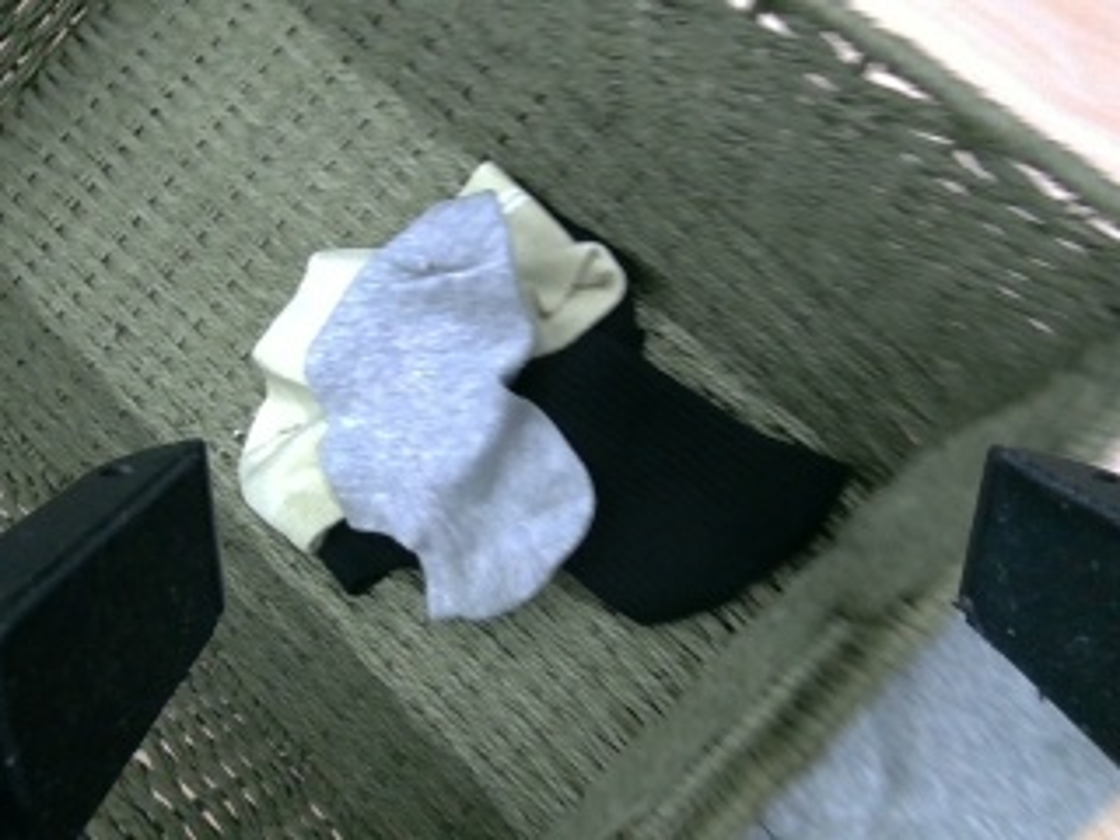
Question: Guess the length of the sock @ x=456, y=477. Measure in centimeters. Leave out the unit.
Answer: 11.6

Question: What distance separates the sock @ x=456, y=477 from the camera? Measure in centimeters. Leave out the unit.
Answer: 22.5

